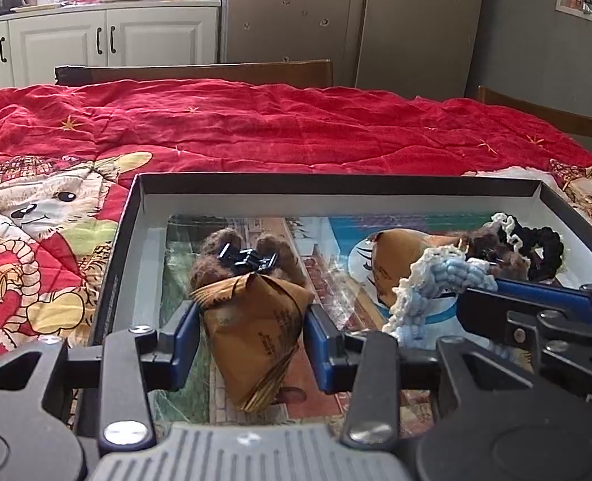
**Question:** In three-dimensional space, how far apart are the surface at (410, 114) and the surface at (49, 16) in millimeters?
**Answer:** approximately 1556 millimeters

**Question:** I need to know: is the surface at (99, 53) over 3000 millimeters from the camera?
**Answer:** no

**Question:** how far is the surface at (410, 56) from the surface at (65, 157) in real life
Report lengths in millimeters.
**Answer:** approximately 1319 millimeters

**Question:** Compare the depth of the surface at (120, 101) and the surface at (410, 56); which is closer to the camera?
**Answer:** the surface at (120, 101)

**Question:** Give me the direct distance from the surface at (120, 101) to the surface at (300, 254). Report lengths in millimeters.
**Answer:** approximately 327 millimeters

